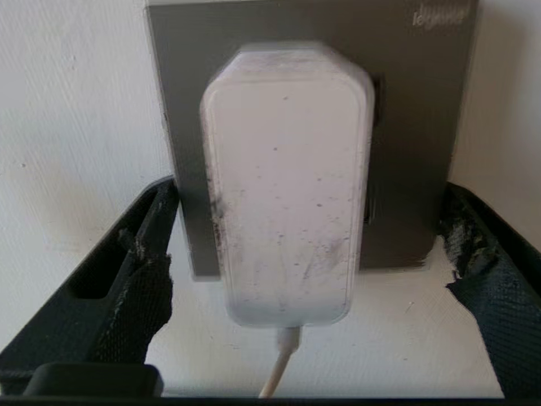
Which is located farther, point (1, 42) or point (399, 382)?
point (399, 382)

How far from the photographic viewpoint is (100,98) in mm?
128

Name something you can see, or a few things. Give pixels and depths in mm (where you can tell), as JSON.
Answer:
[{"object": "adapter", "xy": [286, 185]}, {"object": "wall socket", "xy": [412, 140], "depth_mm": 111}]

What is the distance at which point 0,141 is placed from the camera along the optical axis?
5.36 inches

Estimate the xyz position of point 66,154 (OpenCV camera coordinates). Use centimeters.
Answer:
(-7.5, -1.8, 13.6)

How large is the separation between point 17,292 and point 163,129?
0.105 metres

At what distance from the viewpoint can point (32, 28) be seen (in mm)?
120

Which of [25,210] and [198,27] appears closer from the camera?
[198,27]

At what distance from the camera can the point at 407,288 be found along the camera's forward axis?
15.5 cm

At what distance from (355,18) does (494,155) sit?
0.071m

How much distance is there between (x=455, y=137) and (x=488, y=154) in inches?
0.99

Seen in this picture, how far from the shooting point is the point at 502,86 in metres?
0.117

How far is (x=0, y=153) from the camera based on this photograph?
5.44 inches

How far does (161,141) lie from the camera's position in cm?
13.2

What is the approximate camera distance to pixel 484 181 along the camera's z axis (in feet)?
0.426

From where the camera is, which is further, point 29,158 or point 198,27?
point 29,158

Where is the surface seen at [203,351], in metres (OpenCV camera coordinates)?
(-0.031, 0.070, 0.173)

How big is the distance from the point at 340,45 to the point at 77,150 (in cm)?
10.0
